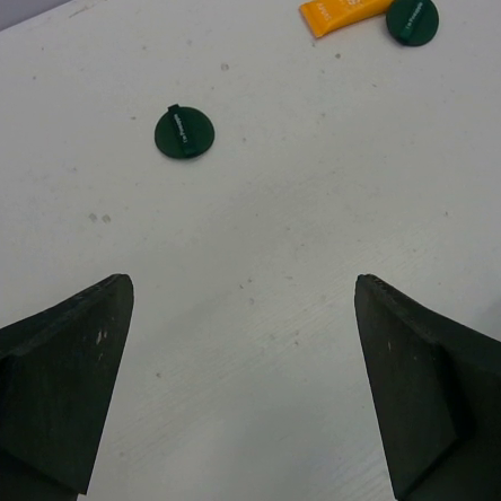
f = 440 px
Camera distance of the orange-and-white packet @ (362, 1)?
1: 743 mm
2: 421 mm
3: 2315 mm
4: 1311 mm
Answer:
2
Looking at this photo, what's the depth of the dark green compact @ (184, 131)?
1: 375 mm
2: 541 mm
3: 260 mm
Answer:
1
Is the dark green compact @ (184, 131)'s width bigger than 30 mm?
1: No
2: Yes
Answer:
2
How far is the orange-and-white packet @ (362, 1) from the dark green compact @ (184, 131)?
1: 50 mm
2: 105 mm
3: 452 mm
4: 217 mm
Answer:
4
